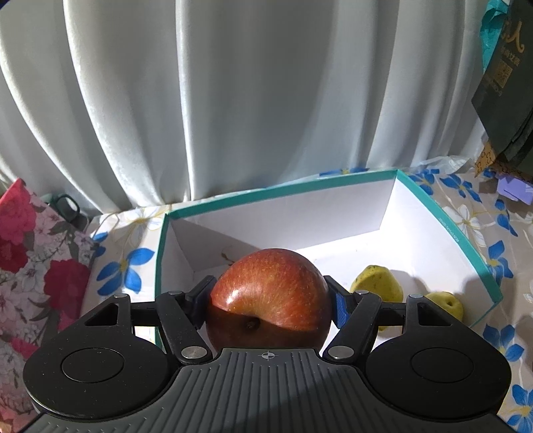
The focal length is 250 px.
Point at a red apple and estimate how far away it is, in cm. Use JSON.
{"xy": [270, 301], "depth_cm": 10.0}
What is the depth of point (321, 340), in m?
0.10
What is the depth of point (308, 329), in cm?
9.6
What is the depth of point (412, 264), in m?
0.29
